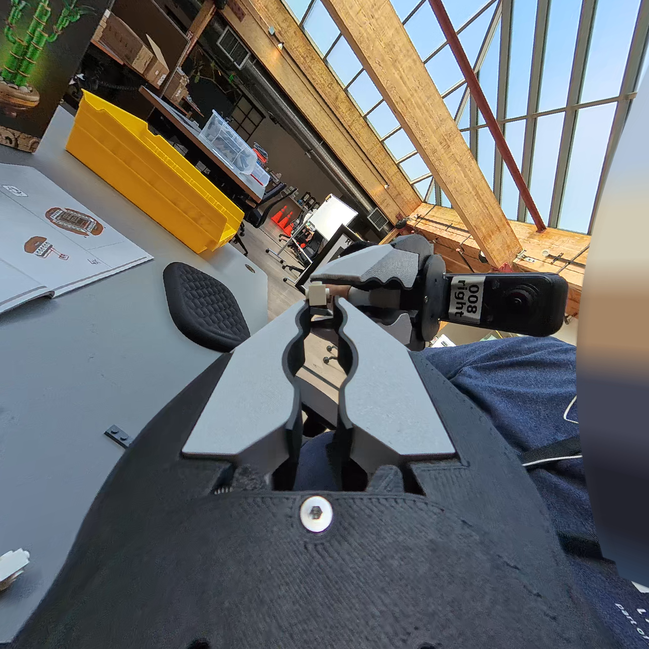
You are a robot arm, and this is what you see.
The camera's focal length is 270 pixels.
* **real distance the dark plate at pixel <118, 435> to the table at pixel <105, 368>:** 6.7 centimetres
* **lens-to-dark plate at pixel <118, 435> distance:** 20.7 centimetres
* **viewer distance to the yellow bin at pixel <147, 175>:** 49.7 centimetres
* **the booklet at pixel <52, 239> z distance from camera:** 30.3 centimetres
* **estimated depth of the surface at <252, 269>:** 78.8 centimetres
